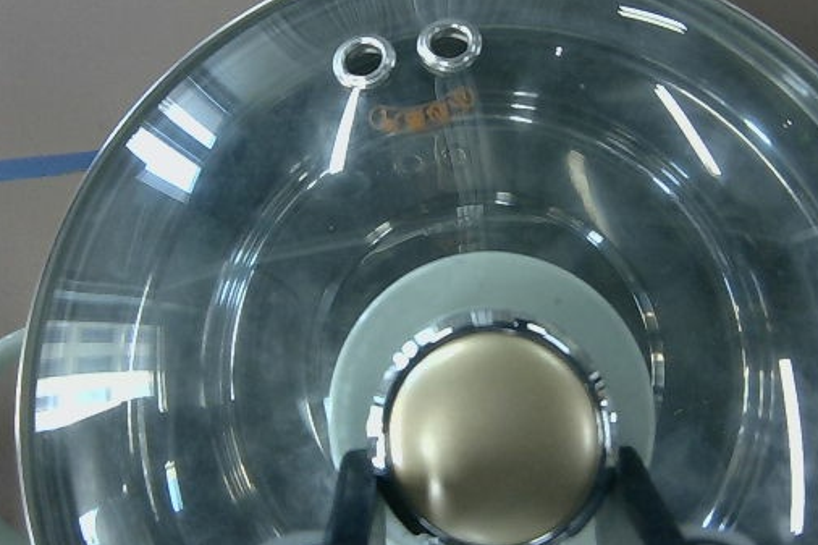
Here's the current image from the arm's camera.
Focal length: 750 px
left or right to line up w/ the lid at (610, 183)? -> Right.
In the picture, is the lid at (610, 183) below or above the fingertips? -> Above.
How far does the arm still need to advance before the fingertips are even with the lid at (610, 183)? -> 5.2 cm.
